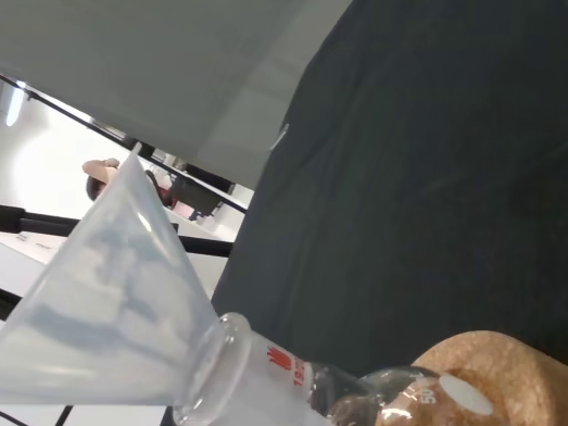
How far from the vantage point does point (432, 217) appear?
30.1 cm

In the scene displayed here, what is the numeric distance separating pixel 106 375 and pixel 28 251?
95.63 inches

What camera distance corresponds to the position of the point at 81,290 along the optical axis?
114mm

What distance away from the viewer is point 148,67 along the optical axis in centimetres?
193.1

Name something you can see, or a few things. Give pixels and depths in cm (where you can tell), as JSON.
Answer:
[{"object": "funnel", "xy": [103, 313], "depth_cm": 11.8}, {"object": "cork ring", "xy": [506, 400]}]

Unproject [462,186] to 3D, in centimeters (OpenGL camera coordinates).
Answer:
(7.8, 1.2, -29.2)

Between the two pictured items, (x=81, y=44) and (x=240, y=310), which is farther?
(x=81, y=44)

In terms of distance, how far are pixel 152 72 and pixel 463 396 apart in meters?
1.892

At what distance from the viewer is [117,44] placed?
1.885 meters

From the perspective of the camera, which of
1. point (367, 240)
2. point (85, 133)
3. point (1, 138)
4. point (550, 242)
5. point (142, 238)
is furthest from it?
point (1, 138)

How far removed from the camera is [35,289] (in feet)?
0.357

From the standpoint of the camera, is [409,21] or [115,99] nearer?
[409,21]

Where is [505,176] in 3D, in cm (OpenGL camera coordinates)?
(8.6, 1.4, -26.1)

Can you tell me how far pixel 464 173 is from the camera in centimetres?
29.6

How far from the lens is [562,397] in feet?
0.454

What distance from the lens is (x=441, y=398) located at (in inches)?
5.90

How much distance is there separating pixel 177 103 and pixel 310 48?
46.2cm

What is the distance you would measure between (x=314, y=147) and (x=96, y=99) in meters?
1.595
